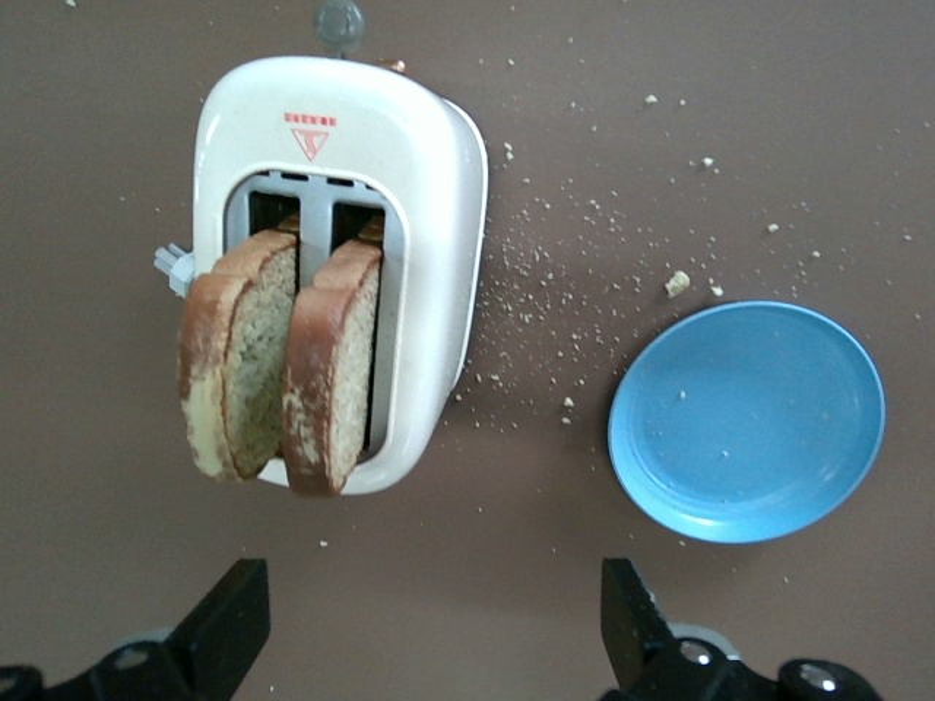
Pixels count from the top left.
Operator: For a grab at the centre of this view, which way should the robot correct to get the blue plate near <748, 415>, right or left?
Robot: right
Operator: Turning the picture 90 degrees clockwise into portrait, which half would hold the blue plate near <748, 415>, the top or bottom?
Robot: bottom
